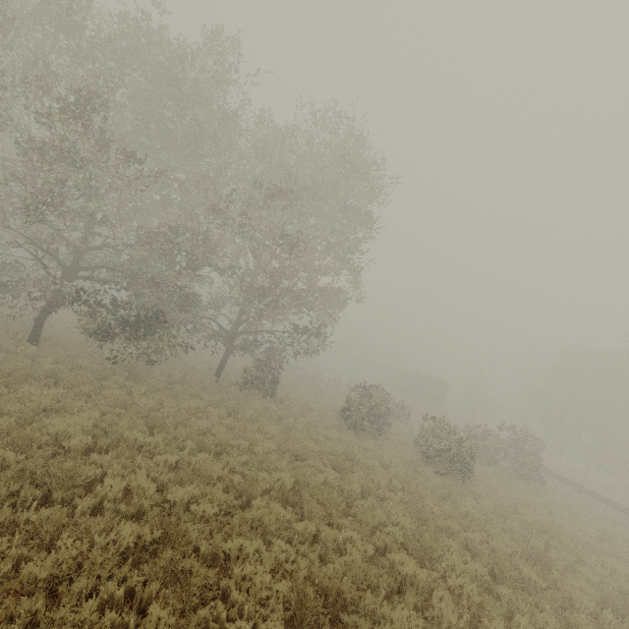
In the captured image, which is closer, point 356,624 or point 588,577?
point 356,624

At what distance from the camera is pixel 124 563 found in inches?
202

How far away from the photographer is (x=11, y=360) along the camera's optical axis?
38.5 ft

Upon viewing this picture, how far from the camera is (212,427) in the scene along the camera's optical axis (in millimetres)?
12078

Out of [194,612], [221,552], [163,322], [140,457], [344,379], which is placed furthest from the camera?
[344,379]

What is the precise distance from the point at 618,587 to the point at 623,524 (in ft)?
33.2

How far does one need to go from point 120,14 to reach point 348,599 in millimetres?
20772

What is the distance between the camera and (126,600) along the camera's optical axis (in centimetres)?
455

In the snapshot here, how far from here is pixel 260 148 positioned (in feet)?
54.4

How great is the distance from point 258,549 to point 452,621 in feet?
11.9

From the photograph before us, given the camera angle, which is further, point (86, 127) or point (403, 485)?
point (403, 485)

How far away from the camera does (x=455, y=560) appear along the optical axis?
7461 millimetres

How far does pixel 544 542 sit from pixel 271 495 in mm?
10391

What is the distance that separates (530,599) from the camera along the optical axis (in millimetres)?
7336

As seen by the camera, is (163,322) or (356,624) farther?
(163,322)

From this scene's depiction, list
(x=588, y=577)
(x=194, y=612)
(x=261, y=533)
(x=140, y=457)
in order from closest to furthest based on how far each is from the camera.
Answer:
1. (x=194, y=612)
2. (x=261, y=533)
3. (x=140, y=457)
4. (x=588, y=577)

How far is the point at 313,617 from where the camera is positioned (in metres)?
4.70

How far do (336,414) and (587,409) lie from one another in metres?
28.3

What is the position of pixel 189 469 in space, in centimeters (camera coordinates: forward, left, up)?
(823, 328, -405)

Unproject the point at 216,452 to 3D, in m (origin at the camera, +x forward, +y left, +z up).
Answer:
(10.27, 3.19, -4.51)
